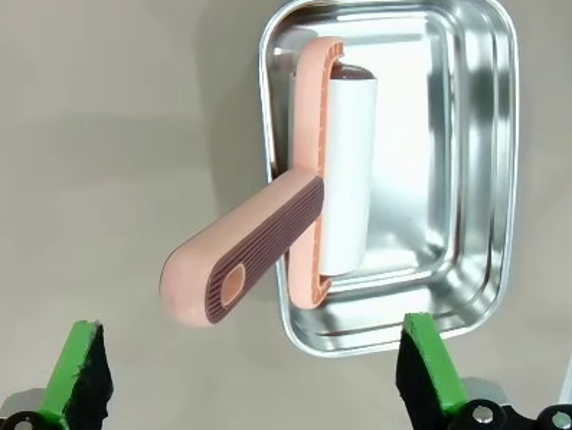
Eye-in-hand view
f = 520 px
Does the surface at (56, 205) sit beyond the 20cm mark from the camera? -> yep
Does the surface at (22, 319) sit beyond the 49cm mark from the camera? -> nope
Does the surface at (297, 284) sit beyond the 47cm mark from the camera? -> nope
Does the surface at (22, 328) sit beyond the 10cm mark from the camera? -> yep
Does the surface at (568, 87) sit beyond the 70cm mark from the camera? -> nope
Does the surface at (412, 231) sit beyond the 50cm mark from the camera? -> nope
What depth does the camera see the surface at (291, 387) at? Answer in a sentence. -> Its depth is about 35.0cm.
